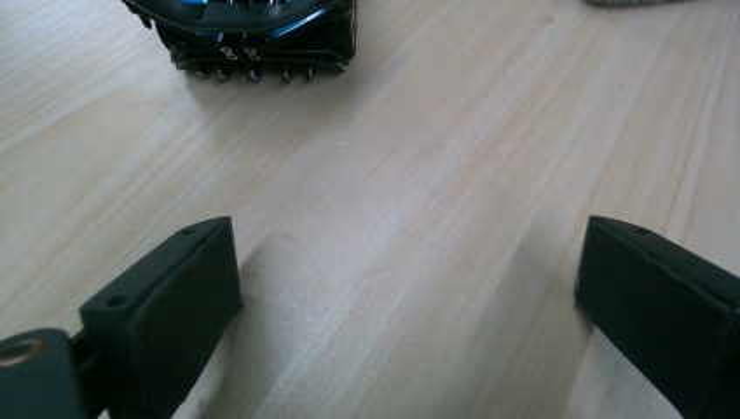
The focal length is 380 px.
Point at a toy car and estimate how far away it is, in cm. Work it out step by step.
Position in the image: (222, 35)
Opposite edges: (163, 41), (355, 41)
Apparent size = 355 - 163 = 192 px
True size: about 6.3 cm
Distance = focal length * true size / apparent size = 380 * 6.3 / 192 = 12.5 cm
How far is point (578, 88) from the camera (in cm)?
13.7
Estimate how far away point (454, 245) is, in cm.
10.8
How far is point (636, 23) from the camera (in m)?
0.154
